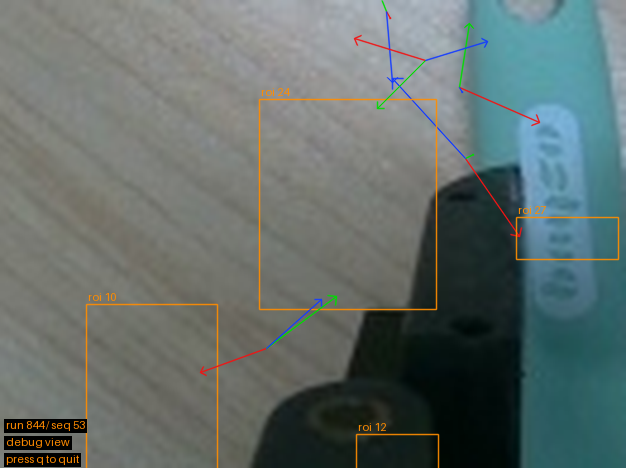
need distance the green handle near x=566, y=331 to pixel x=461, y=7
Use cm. about 4.2 cm
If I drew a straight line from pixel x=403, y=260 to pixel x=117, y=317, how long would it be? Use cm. about 3.4 cm
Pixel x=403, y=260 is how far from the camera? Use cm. about 12.6 cm
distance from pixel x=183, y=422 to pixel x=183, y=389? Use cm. about 0.4 cm
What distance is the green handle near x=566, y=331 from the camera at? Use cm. about 11.0 cm
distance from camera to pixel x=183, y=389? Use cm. about 12.9 cm
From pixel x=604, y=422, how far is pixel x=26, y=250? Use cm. about 7.0 cm
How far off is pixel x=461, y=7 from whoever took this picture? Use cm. about 12.4 cm
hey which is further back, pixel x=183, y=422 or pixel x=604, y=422 pixel x=183, y=422
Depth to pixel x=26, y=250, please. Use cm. about 13.1 cm
